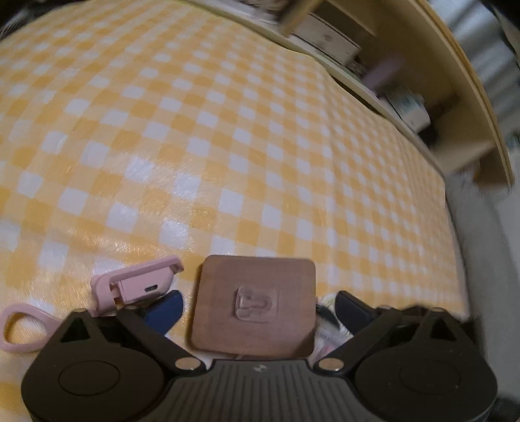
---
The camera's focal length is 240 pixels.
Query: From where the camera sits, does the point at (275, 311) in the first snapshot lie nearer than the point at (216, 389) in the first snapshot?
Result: No.
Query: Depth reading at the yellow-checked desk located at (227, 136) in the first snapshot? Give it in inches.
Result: 8.4 in.
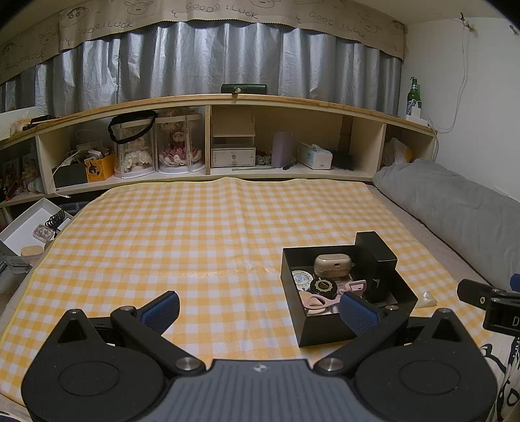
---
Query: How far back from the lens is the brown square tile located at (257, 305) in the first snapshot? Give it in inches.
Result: 5.6 in.
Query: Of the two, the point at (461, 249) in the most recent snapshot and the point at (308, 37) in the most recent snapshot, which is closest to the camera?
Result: The point at (461, 249) in the most recent snapshot.
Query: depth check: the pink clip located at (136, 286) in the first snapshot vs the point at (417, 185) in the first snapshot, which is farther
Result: The point at (417, 185) in the first snapshot.
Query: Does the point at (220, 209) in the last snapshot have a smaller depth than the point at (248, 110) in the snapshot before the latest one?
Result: No.
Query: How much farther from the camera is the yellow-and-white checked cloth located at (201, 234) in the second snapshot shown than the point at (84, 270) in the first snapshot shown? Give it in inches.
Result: 17.5 in.
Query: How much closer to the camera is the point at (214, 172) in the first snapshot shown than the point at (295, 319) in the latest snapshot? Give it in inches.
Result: 6.5 in.
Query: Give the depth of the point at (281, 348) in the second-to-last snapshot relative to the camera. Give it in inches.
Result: 5.1 in.
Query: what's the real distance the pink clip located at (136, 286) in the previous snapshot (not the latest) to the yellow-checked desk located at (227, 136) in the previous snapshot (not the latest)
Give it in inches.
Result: 6.4 in.
